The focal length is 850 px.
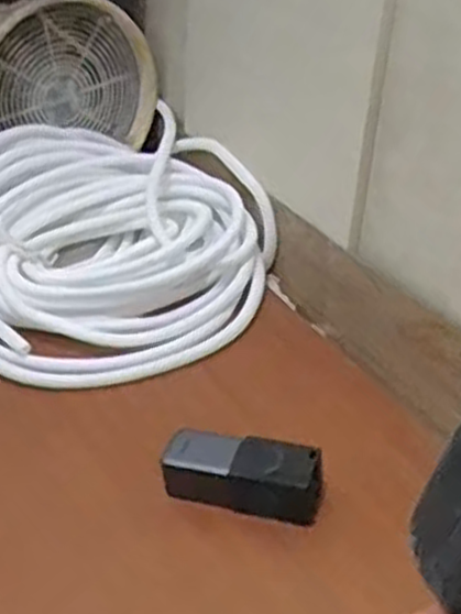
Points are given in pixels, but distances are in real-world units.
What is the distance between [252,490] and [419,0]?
520mm

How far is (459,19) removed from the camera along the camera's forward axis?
0.848 metres

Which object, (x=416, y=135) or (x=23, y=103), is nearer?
(x=416, y=135)

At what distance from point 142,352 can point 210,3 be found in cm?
64.3

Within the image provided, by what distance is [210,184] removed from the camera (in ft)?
4.319

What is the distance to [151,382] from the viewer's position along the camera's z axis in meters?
1.048

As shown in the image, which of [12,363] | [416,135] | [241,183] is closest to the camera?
[416,135]

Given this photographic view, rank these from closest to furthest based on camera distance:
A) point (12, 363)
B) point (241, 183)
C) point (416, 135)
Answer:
point (416, 135) → point (12, 363) → point (241, 183)

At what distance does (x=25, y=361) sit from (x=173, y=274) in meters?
0.229

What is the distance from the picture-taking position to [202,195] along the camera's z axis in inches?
51.87

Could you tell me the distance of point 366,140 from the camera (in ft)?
3.474

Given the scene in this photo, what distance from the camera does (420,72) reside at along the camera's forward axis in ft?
3.079

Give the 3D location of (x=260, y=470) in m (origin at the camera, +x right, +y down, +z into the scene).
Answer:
(0.029, 0.164, 0.849)

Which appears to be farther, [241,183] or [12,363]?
[241,183]

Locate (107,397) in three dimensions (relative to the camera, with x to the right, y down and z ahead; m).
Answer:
(-0.152, 0.112, 1.044)

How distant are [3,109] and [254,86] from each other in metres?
0.409

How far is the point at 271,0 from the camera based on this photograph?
136.6 cm

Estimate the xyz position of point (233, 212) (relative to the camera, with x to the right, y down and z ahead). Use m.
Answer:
(0.004, -0.133, 1.221)

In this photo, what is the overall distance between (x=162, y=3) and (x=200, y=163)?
0.313 metres

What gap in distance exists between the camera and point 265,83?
141.6 cm

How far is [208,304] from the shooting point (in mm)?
1143

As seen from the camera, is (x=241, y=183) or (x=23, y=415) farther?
(x=241, y=183)

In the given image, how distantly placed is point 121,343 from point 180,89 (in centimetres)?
58.9
